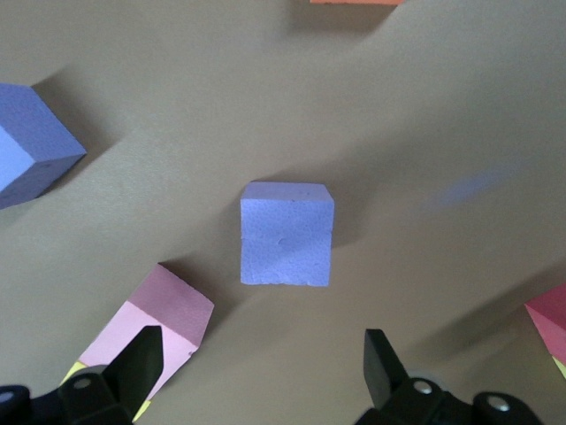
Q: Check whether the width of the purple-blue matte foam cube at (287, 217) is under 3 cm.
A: No.
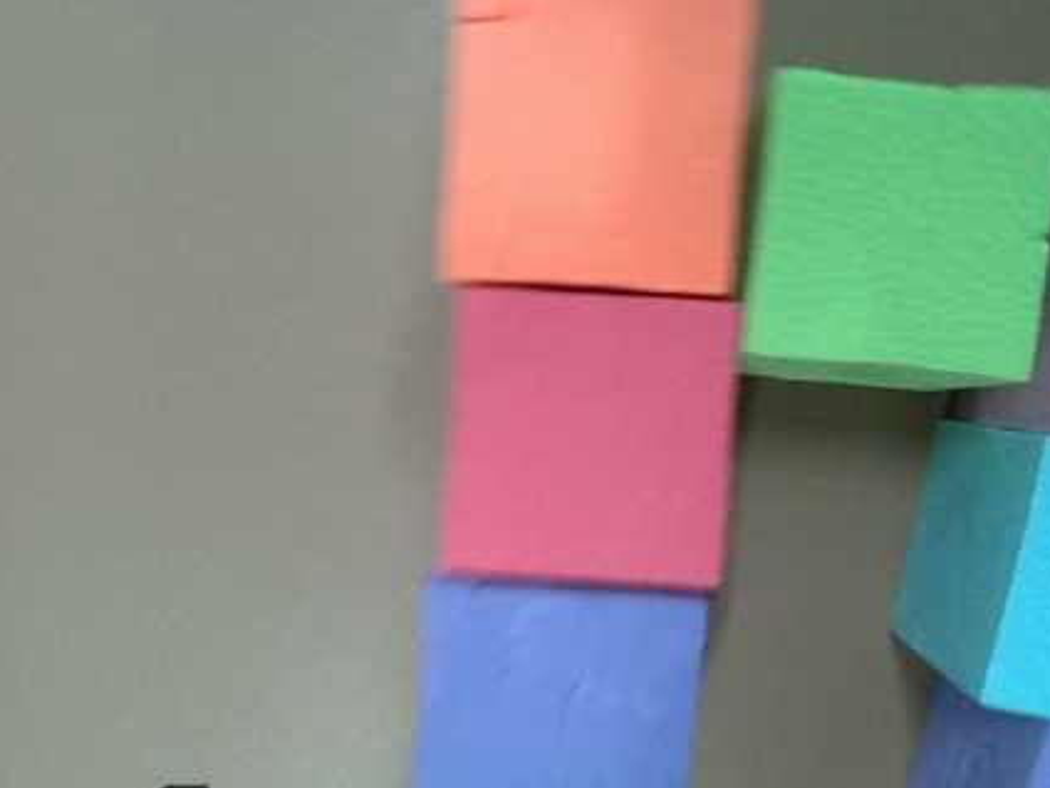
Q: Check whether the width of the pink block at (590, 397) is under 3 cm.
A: No.
